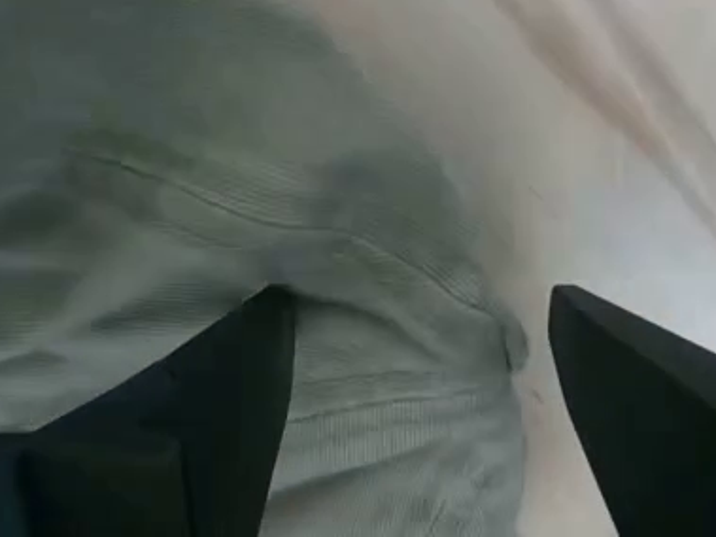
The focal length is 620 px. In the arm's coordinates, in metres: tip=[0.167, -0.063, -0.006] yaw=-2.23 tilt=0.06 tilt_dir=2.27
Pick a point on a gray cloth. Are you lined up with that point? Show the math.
Gray cloth: at (323, 350)
Spot straight below the gripper: (421, 278)
Error right in the image ≈ -0.018 m
Error up in the image ≈ -0.015 m
Image right, in the arm's axes = (cos(yaw), sin(yaw)) = (cos(-2.23), sin(-2.23)) = (-0.612, -0.790)
Image up, in the arm's axes = (-sin(yaw), cos(yaw)) = (0.790, -0.612)
Move = error right × image right + error up × image up = -0.018 × (-0.612, -0.790) + (-0.015) × (0.790, -0.612) = (-0.001, 0.023) m
Target = tip + move = (0.167, -0.063) + (-0.001, 0.023) = (0.166, -0.040) m
Distance to move = √((-0.001)² + 0.023²) = 0.023 m
Lined up (within 0.02 m)? 0.023 ≥ 0.02, so no
